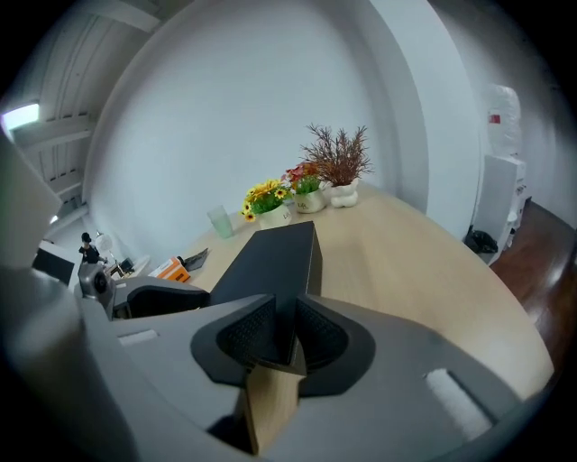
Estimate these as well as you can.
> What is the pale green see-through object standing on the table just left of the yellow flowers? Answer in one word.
Cup
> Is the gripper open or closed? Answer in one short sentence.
The gripper looks closed or nearly closed, with its jaws close together on the black box.
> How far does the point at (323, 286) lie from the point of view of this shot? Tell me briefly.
That's 22.7 centimetres.
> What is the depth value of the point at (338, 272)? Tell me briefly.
24.5 centimetres from the camera.
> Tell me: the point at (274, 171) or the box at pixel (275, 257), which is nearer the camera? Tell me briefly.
The box at pixel (275, 257) is nearer.
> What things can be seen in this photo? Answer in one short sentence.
A table holds a black box, three potted plants, a pale green cup and an orange and white box, with gripper jaws in front.
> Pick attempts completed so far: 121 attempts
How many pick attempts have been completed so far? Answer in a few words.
121 attempts
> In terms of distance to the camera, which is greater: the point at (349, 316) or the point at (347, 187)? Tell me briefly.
That would be the point at (347, 187).
